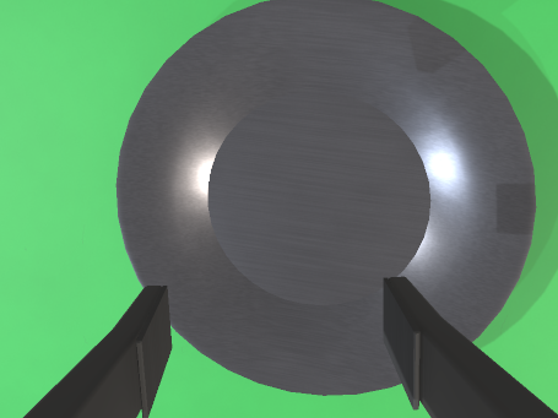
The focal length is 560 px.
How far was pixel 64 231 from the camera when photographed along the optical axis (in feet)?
0.868

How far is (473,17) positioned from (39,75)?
0.182m

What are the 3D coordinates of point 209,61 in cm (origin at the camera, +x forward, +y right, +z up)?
(21.7, -2.7, 5.7)

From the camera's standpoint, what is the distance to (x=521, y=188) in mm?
212

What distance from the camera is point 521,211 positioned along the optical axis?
21.5cm

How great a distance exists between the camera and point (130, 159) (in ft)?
0.759

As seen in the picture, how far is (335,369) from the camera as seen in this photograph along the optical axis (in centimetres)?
24.8

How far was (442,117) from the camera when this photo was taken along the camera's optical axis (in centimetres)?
21.4

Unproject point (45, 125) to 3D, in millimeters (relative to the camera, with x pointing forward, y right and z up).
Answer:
(250, -105, 38)

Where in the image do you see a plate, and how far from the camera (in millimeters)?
[323, 188], 236 millimeters

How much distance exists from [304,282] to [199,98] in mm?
92

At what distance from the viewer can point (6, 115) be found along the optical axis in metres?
0.252

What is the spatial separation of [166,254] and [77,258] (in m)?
0.052

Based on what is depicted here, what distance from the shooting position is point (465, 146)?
0.708ft

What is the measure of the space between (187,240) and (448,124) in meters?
0.118
